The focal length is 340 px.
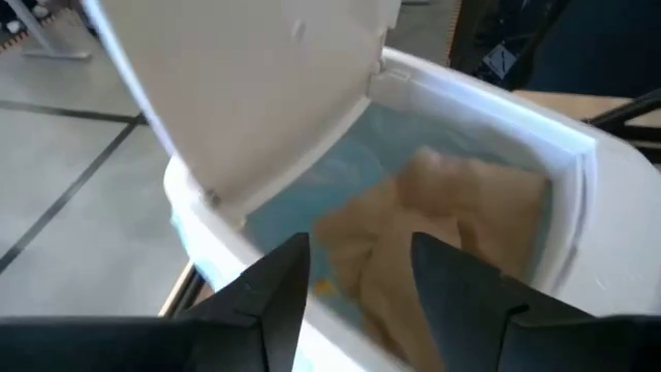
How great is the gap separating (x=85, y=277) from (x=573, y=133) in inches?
68.58

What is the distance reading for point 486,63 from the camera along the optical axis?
52.0 cm

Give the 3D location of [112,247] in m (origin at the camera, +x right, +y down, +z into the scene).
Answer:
(-0.988, 0.260, 1.484)

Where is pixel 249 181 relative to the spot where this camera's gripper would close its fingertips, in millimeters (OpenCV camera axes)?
(-57, -24, 79)

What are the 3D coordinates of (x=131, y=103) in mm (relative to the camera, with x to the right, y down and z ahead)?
(-1326, -563, 2187)

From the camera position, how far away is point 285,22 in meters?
0.157

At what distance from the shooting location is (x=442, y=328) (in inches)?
3.35

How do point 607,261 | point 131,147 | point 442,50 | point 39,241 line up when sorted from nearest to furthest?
point 607,261 < point 39,241 < point 131,147 < point 442,50

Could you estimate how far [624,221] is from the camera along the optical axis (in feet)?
0.482

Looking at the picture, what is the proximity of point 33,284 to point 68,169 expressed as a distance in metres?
0.705

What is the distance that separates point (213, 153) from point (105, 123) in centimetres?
239.5

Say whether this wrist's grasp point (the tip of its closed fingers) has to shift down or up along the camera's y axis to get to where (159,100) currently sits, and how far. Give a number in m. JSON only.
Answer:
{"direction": "up", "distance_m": 0.052}

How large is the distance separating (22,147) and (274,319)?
8.942 ft

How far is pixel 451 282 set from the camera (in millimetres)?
79

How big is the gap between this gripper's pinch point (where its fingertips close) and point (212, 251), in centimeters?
8.5

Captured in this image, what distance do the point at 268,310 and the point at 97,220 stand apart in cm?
189.8

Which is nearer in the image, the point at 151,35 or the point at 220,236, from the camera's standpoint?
the point at 151,35

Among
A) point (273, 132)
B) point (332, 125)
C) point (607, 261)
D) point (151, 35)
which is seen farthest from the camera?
point (332, 125)

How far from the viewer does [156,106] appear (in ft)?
0.409

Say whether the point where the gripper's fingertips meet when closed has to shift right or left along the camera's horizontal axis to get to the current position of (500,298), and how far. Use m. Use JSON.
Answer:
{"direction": "right", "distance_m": 0.022}

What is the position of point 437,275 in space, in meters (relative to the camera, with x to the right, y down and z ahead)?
(0.027, 0.022, 0.087)

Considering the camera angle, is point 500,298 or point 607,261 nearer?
point 500,298

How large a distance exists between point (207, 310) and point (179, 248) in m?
1.543

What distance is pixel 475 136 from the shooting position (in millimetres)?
226

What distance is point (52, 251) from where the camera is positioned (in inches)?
59.15

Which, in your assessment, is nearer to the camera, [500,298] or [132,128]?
[500,298]

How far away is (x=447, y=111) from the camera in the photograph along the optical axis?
228mm
